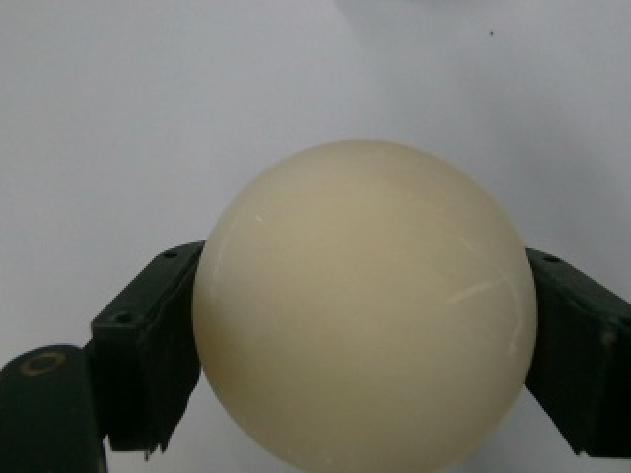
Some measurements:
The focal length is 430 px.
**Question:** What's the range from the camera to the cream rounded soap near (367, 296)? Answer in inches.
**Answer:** 2.7 in

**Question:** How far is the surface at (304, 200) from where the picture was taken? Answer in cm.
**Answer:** 7.2 cm

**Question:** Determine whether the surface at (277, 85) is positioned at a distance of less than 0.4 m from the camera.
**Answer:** yes

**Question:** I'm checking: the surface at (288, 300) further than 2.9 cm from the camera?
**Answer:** yes

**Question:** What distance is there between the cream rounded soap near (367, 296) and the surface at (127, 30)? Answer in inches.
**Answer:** 6.4 in

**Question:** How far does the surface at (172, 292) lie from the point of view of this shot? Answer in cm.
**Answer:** 7.5 cm

